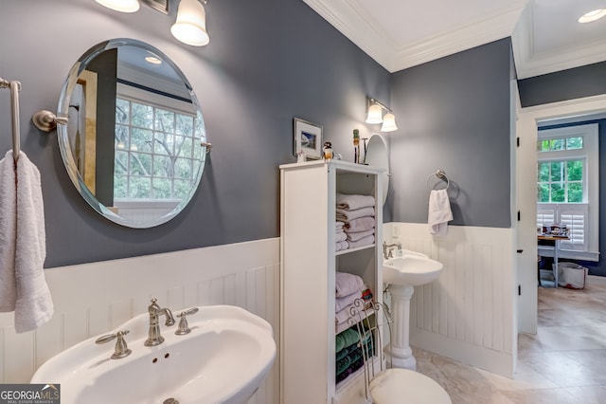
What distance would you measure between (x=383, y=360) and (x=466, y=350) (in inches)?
36.1

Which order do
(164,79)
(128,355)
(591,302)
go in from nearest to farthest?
(128,355), (164,79), (591,302)

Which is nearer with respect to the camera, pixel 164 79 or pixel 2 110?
pixel 2 110

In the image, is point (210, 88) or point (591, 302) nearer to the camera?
point (210, 88)

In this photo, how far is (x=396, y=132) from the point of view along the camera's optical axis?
2.65 m

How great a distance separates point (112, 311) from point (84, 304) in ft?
0.29

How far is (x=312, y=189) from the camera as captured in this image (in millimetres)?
1398

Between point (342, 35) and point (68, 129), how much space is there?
183cm

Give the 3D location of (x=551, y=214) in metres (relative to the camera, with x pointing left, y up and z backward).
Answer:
(-4.15, -0.21, -4.65)

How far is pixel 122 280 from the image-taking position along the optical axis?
98 centimetres

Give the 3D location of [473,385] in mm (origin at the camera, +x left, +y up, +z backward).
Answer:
(-1223, -1311, -1992)

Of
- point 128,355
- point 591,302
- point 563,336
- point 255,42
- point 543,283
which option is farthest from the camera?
point 543,283

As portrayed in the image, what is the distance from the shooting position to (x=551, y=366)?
2182mm

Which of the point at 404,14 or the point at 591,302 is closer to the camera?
the point at 404,14

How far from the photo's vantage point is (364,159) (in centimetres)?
223

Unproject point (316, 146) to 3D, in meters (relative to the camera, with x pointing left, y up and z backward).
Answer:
(-0.09, 0.35, -1.78)

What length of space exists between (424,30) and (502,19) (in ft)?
1.72

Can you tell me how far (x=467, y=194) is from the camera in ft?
7.42

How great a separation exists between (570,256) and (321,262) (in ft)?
16.9

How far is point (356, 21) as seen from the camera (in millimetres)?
2035

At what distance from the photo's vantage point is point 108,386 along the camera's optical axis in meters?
0.84

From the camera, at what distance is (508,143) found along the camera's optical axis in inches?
82.0

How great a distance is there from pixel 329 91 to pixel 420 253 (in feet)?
5.18
